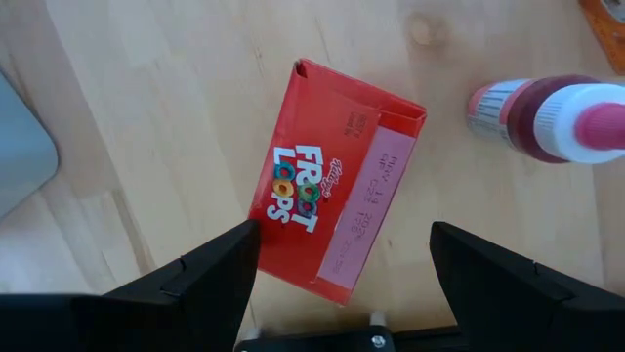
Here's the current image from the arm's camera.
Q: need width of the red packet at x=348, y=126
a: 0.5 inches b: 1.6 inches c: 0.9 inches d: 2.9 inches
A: b
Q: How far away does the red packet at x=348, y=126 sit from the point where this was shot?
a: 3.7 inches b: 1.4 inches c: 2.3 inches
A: a
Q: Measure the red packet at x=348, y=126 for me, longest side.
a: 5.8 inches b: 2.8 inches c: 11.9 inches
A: b
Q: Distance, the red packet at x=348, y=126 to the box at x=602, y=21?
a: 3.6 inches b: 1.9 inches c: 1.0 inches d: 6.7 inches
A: d
